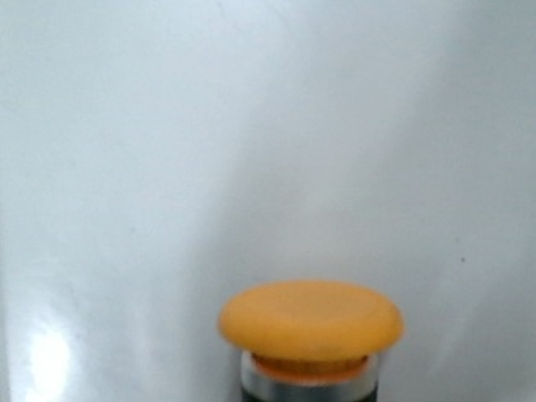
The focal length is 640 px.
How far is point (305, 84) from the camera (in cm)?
15.6
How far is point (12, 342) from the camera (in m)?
0.170
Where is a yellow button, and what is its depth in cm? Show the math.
Pixel: (313, 324)
Edge pixels: (218, 326), (402, 326)
Span in pixels = 402 - 218 = 184 px
Real span ~ 3.9 cm
Distance from the camera = focal length * real span / span in pixels = 640 * 3.9 / 184 = 13.6 cm
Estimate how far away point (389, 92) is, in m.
0.156
